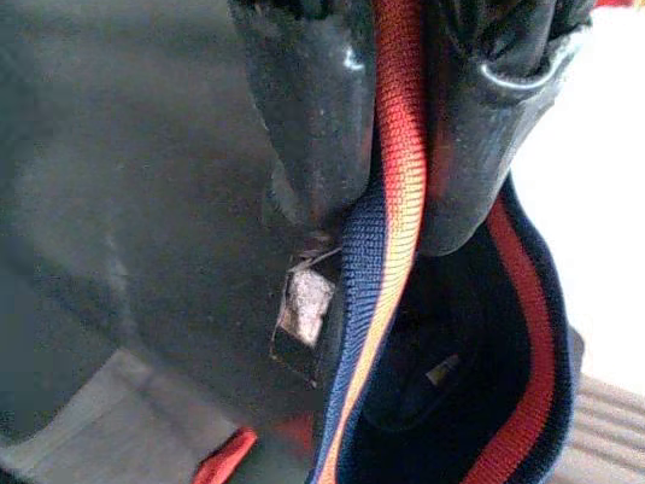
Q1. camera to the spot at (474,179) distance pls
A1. 2.5 inches

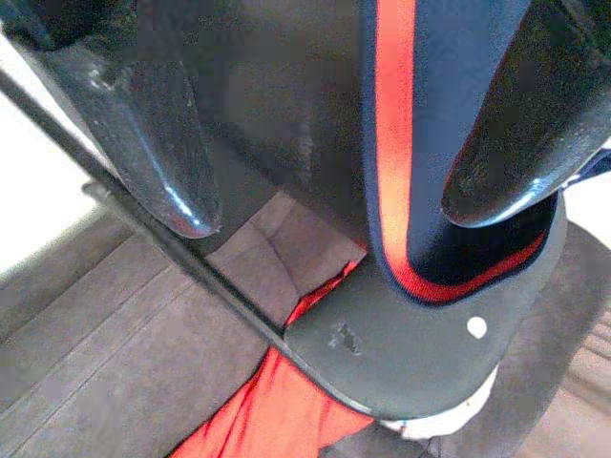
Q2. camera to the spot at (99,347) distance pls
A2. 17.4 inches

